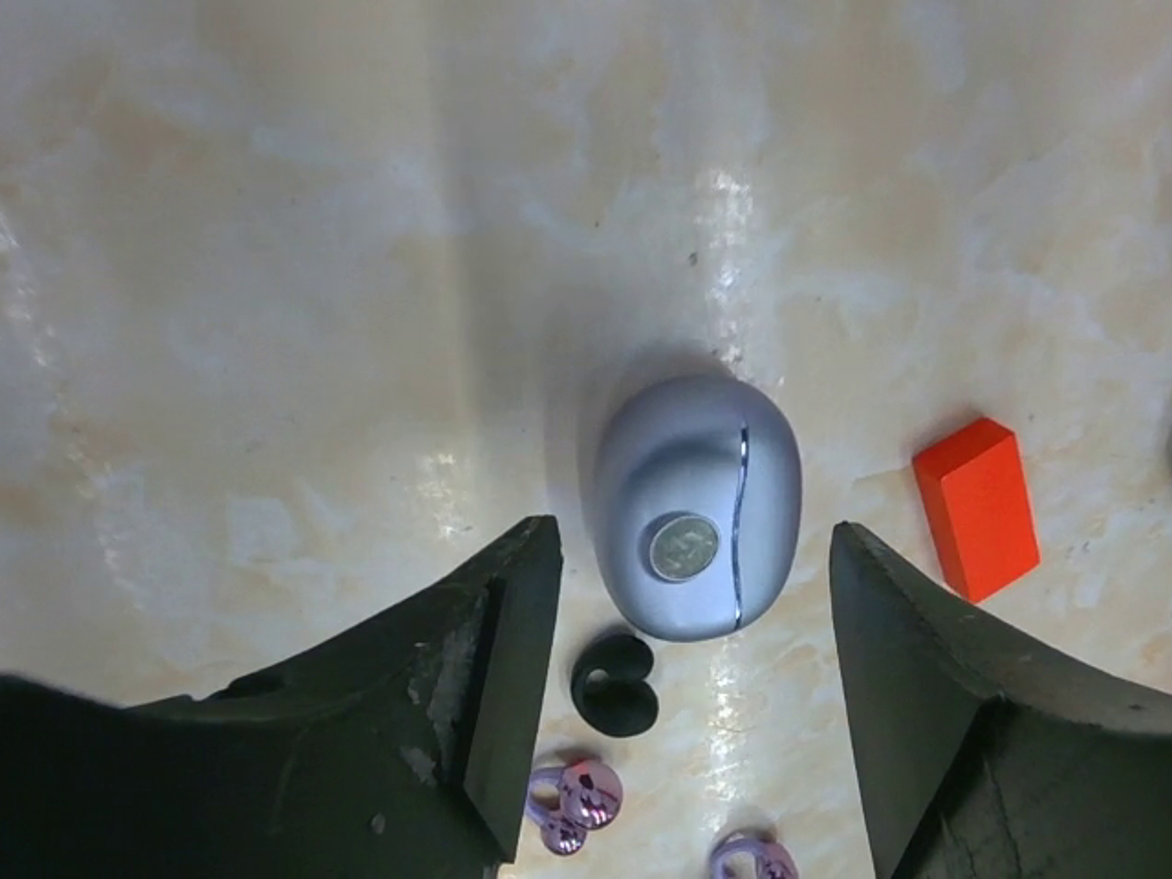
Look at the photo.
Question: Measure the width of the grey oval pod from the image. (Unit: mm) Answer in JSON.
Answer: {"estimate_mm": 46}

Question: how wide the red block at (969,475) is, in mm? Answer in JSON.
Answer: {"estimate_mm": 28}

